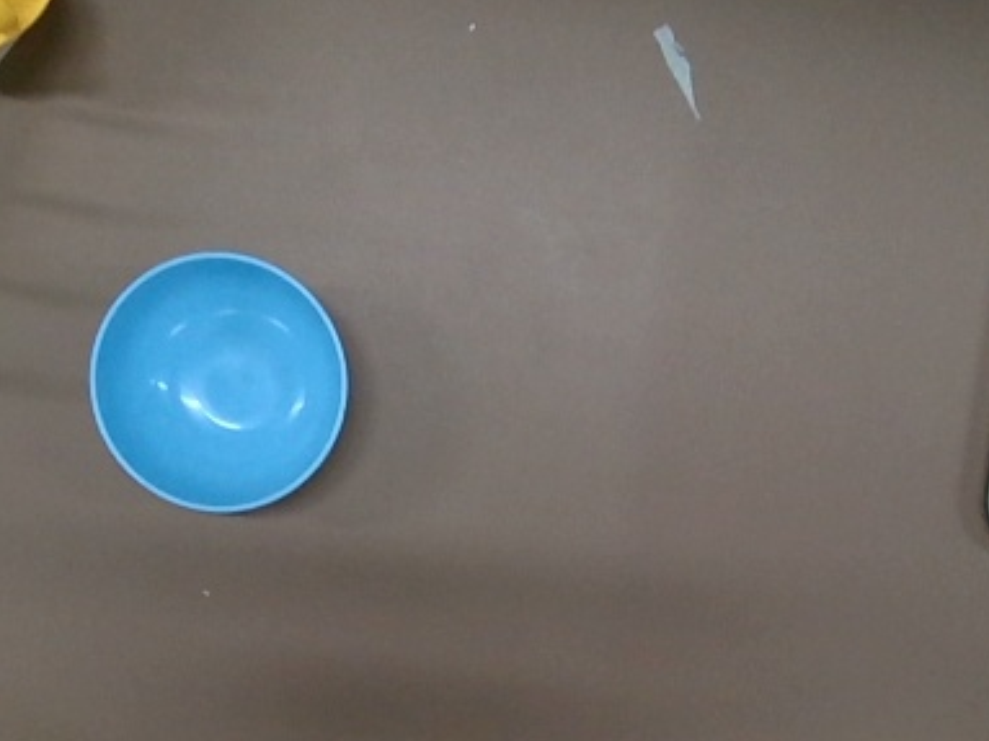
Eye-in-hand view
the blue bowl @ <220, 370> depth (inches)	22
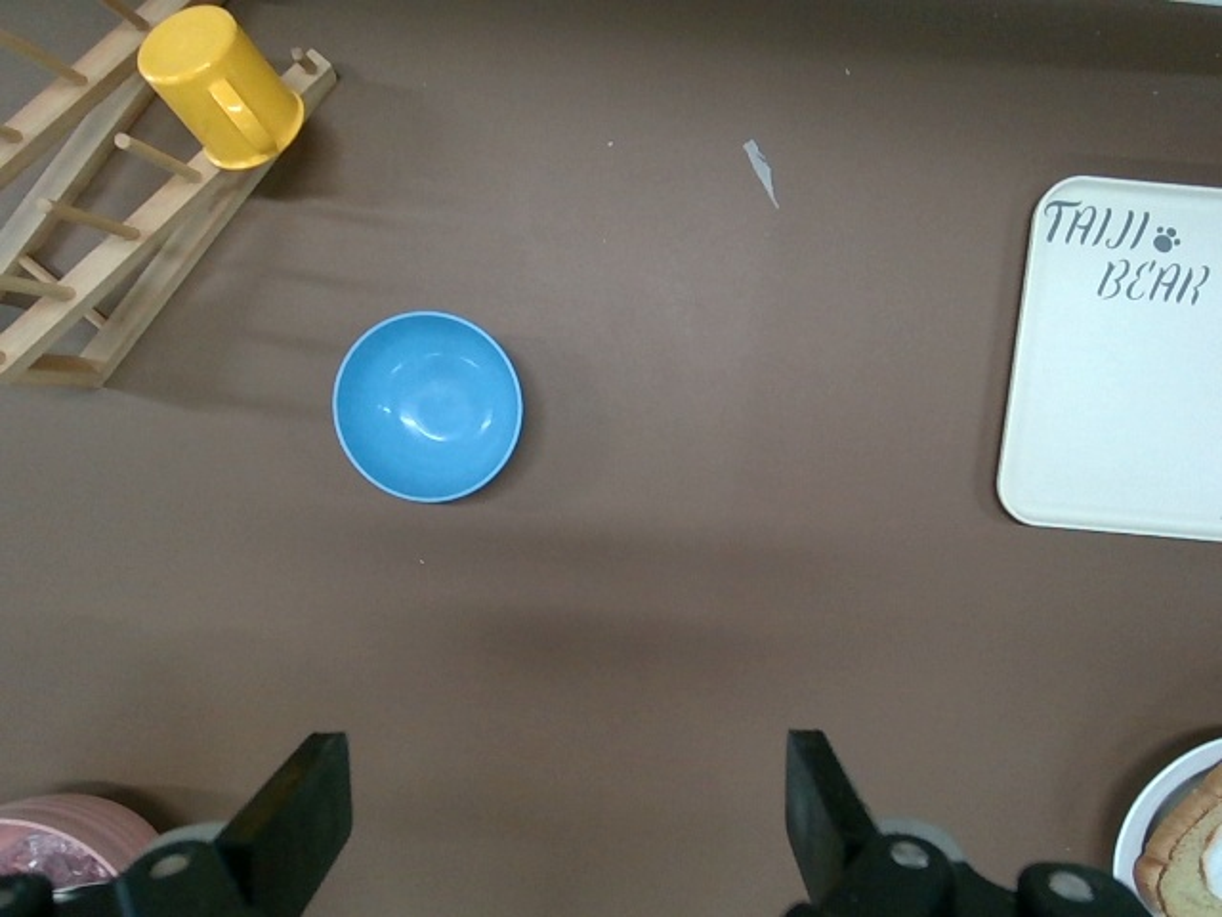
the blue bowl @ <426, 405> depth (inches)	22
